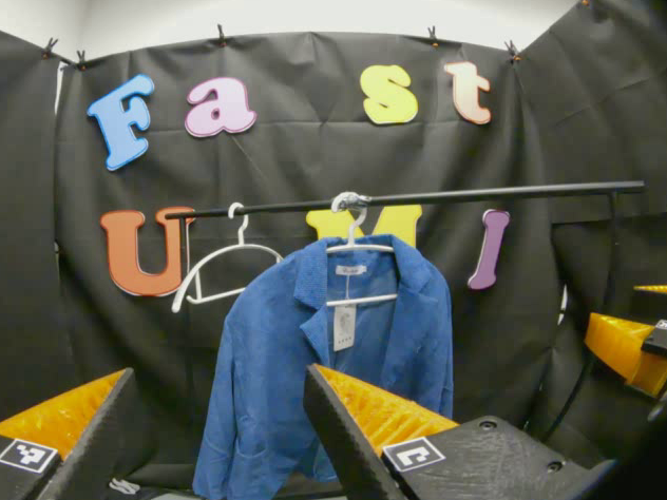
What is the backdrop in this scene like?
Black cloth hangs behind everything, held up by clips and decorated with large colorful letters.
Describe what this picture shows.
A blue jacket and a spare white hanger hang from a black rail in front of black cloth with colorful letters, with black and orange gripper fingers in the foreground.
Range to the blue jacket at (277, 362)? Reply in plain English.
Around 47 centimeters.
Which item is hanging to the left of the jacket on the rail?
An empty white hanger
Report the point-to-point distance between the blue jacket at (277, 362) and the black rail at (480, 195). Reply in plain English.
Estimated: 40 centimeters.
how far away is point (413, 140) from the camera in this shot
Reply in plain English.
I'd estimate 99 centimeters.
Which of the black rail at (480, 195) or point (89, 433) is the shorter distance from the camera? Reply in plain English.
Point (89, 433).
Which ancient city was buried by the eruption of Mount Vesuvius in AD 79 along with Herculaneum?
The Roman city of Pompeii was buried in that eruption.
